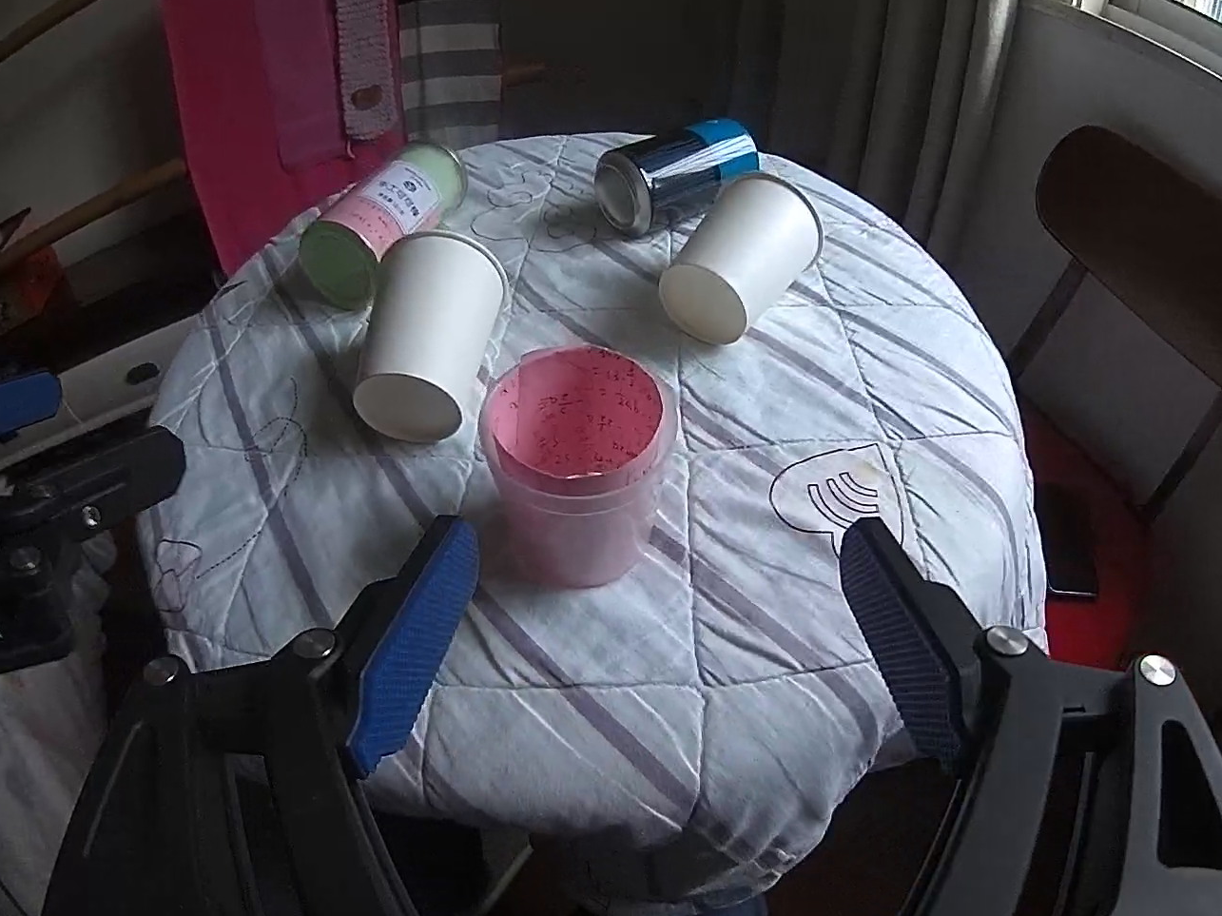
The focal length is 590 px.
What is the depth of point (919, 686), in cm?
7.6
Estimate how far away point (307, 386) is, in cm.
28.4
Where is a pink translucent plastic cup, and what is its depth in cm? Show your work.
Pixel: (579, 429)
Endpoints: (538, 581), (598, 347)
Size in the image = √((598 - 538)² + (581 - 347)²) = 242 px
Actual size ≈ 8.9 cm
Depth = focal length × actual size / size in the image = 590 × 8.9 / 242 = 21.7 cm
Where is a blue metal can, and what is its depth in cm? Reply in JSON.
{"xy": [648, 185], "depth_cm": 36.3}
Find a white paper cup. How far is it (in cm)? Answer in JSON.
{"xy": [441, 292], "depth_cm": 25.6}
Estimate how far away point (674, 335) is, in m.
0.318
